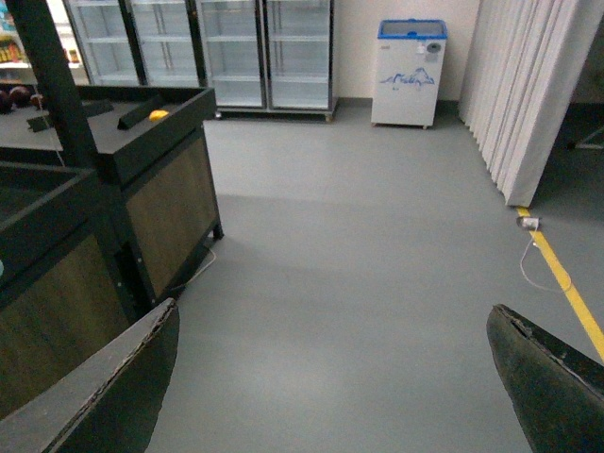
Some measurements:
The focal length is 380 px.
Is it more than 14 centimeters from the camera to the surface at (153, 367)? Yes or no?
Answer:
No.
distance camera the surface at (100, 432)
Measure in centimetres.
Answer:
6.8 centimeters.
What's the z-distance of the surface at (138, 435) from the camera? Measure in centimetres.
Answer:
8.0 centimeters.
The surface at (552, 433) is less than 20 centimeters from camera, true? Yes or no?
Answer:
Yes.
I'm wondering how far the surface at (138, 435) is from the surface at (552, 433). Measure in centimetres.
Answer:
8.7 centimeters.
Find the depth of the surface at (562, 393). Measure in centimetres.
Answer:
7.4 centimeters.
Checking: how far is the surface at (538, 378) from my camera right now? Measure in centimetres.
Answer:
8.1 centimeters.
